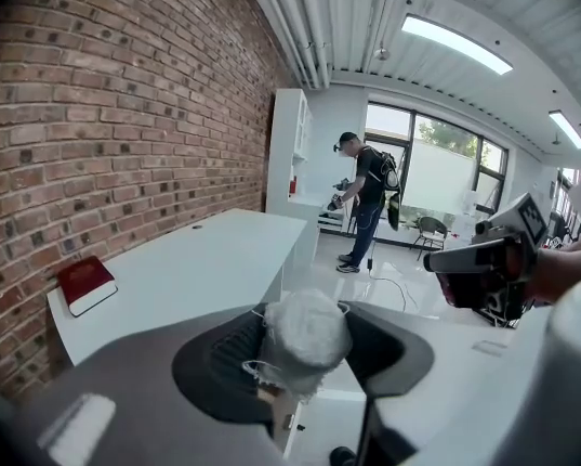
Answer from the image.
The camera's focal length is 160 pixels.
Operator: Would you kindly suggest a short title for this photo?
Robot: Gripper at Work in a Bright Room
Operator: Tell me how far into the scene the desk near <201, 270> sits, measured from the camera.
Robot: ~0.52 metres
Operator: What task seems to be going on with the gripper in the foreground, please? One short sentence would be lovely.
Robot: The gripper seems to be holding or picking up a whitish, frayed cloth-like item.
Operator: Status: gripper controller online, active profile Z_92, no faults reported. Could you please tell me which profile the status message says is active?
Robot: The active profile is Z_92.
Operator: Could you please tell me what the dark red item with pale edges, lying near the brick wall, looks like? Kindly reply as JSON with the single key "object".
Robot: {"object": "book"}
